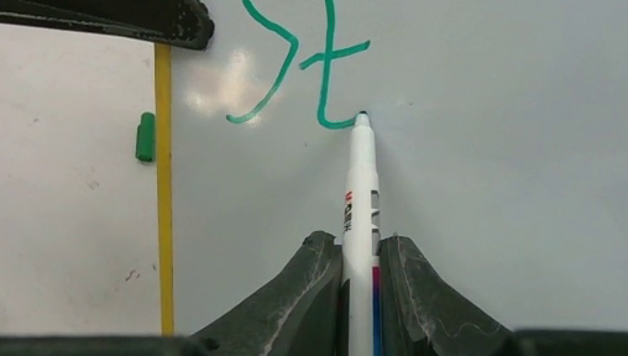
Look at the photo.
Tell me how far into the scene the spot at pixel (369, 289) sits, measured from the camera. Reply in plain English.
It's roughly 12.0cm from the lens.
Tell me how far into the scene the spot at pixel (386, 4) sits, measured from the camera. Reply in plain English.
It's roughly 16.8cm from the lens.
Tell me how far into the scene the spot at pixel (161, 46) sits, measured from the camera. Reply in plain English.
It's roughly 20.1cm from the lens.
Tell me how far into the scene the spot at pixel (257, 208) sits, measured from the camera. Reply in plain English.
It's roughly 21.7cm from the lens.
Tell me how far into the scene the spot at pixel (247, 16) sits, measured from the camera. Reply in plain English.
It's roughly 18.5cm from the lens.
